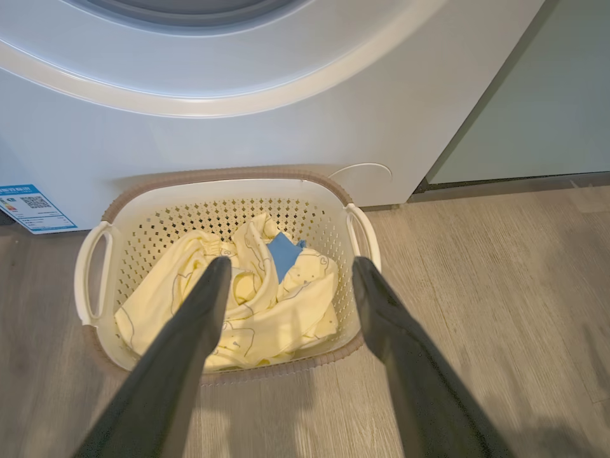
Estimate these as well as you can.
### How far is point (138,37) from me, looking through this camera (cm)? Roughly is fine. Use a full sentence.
In this image, the depth of point (138,37) is roughly 24 centimetres.

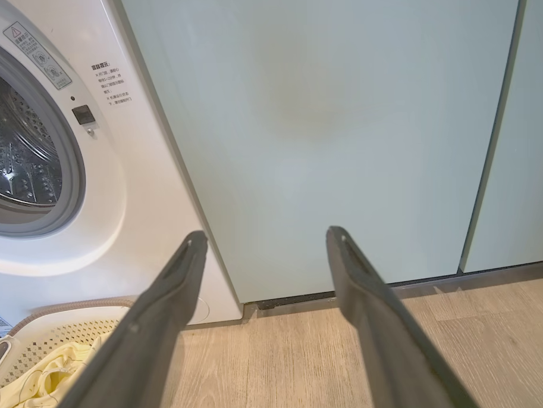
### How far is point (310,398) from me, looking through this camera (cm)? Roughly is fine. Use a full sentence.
In this image, the depth of point (310,398) is roughly 48 centimetres.

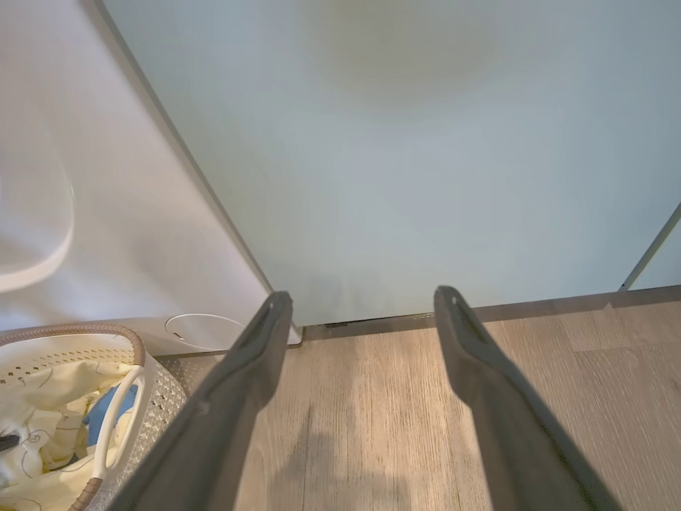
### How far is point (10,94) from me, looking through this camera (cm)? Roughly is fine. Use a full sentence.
In this image, the depth of point (10,94) is roughly 23 centimetres.

